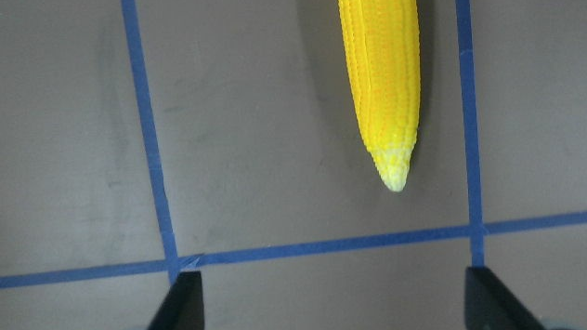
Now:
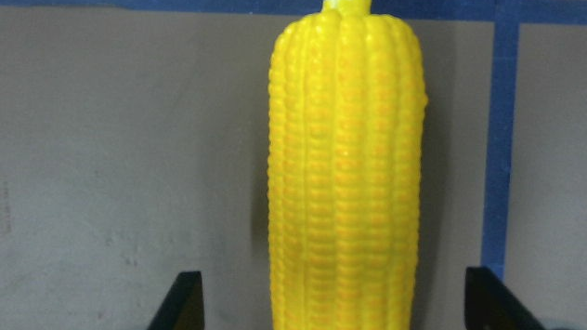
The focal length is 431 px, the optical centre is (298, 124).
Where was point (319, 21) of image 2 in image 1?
out of view
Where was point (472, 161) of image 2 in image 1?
out of view
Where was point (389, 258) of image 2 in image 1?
[405, 27]
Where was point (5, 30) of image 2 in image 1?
out of view
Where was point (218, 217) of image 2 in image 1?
[312, 43]
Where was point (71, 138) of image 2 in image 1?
[228, 10]
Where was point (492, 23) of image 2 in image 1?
out of view
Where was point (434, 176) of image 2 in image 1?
[427, 3]
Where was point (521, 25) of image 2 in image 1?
out of view
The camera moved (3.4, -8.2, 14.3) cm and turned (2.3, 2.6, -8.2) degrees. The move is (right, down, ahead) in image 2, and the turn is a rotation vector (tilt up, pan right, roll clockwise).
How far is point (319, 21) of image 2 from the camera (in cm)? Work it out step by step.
Same point in image 1: out of view, so can't triangulate
Depth ≈ 12.6 cm
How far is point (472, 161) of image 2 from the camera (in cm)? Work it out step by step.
Same point in image 1: out of view, so can't triangulate
Depth ≈ 17.0 cm
